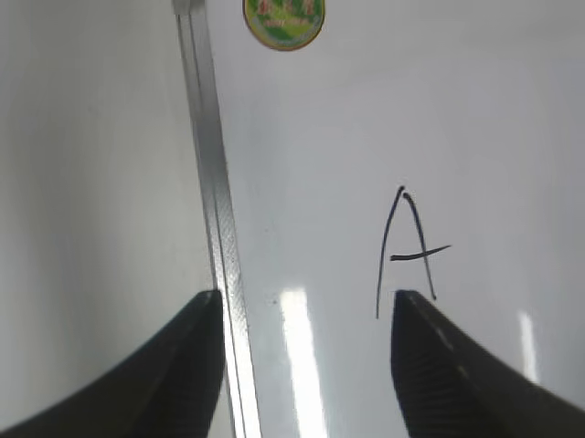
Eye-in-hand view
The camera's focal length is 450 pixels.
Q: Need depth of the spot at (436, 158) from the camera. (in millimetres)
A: 340 millimetres.
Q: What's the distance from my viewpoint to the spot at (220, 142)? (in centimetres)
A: 31.4 centimetres.
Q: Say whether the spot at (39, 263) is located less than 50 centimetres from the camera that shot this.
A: Yes.
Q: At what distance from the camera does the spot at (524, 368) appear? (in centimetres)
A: 36.3 centimetres.
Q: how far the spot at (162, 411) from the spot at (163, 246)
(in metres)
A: 0.250 metres.
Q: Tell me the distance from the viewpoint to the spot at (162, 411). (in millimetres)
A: 75 millimetres.
